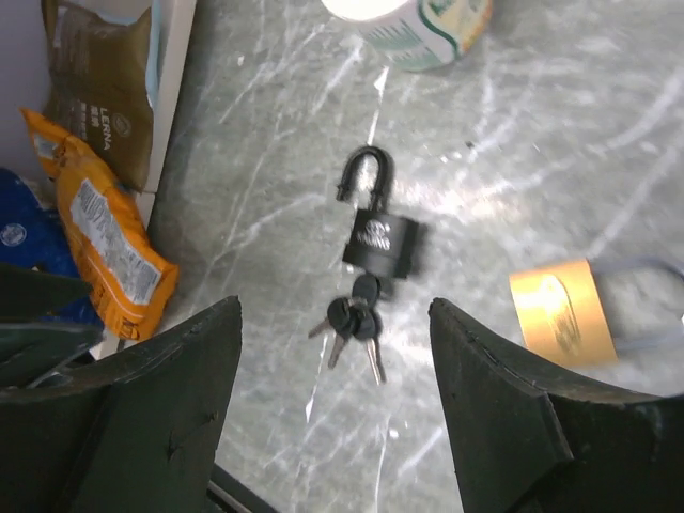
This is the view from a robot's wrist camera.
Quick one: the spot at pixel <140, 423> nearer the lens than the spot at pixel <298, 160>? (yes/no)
yes
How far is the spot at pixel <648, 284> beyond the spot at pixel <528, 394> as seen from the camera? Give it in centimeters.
approximately 19.2 cm
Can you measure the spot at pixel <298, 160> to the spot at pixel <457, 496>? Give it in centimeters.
approximately 31.7 cm
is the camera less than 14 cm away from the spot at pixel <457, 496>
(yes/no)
no
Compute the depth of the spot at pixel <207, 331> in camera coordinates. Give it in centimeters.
approximately 11.2 cm
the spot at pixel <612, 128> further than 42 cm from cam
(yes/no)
no
